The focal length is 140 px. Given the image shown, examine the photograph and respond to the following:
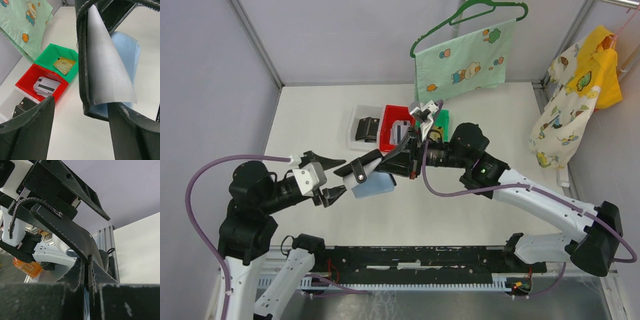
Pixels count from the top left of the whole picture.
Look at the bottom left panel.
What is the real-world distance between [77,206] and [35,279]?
686 mm

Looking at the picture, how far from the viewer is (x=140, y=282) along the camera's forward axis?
1.567 ft

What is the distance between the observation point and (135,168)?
566 millimetres

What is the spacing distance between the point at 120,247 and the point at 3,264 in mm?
3391

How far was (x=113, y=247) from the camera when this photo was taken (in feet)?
2.156

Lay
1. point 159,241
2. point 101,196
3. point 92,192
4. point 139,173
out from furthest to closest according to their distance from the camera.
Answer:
1. point 101,196
2. point 139,173
3. point 159,241
4. point 92,192

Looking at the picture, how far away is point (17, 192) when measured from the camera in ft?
0.725

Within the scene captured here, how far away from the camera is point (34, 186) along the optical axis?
0.210m

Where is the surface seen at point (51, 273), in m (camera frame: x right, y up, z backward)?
(-0.154, -0.183, -0.789)

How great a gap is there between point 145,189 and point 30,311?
701 millimetres

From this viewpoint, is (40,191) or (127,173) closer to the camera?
(40,191)

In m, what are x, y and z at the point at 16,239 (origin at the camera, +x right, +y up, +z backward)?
(-0.200, 0.002, -0.466)

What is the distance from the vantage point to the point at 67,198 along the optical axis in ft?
0.801

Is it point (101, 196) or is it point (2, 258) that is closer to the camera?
point (101, 196)

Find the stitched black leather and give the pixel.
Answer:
(61, 226)

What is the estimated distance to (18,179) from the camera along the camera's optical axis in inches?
8.37

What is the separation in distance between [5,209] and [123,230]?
1.690 feet

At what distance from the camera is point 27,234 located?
1.739ft
